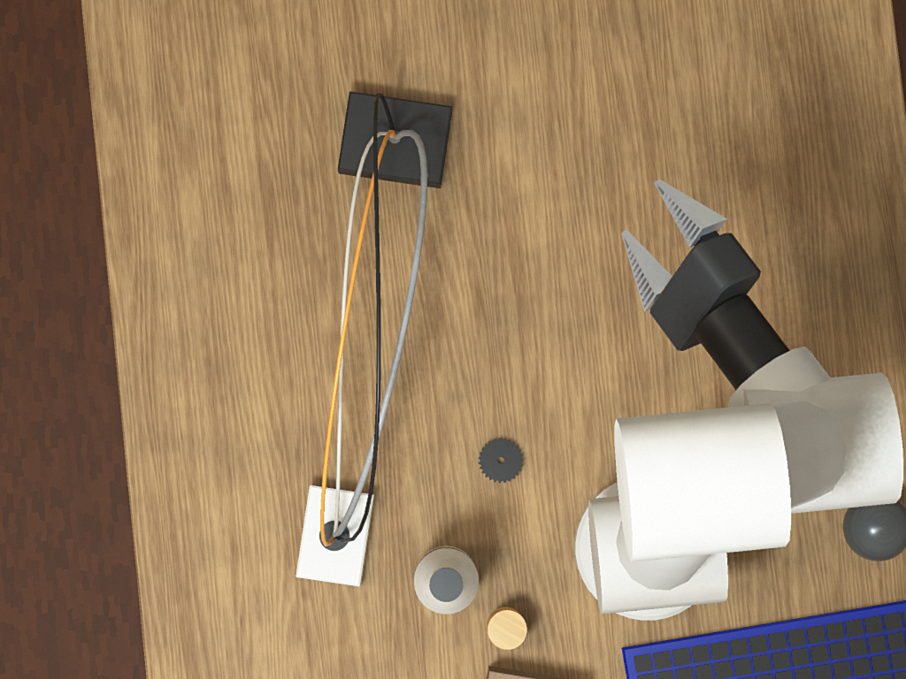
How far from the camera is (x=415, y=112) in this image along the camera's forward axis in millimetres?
2235

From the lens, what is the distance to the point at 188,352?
7.379ft

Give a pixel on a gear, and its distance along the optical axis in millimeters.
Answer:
[495,466], 2234 millimeters

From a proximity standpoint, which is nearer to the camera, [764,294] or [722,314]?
[722,314]

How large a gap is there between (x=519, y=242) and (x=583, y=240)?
2.49 inches

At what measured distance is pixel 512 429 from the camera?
7.363 ft

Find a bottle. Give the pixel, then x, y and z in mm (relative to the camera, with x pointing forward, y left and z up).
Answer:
[446, 580], at (2003, 6, -213)

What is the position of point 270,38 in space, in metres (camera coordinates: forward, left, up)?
(2.272, 0.183, 0.301)

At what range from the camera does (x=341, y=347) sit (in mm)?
2056

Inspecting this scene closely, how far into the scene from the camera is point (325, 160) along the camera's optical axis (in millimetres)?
2263

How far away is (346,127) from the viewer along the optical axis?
223.4cm

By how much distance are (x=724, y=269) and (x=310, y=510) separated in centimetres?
54.6

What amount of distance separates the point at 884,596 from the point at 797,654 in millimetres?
106

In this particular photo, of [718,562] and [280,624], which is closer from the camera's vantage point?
[718,562]

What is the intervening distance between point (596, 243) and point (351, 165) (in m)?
0.255

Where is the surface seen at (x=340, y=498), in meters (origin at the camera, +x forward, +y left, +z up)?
(2.202, 0.109, -0.154)

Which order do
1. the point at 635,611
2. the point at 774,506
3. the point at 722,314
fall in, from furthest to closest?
the point at 635,611 > the point at 722,314 > the point at 774,506

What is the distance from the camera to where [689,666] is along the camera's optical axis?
221.4 cm

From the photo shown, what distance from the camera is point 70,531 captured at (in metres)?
3.042
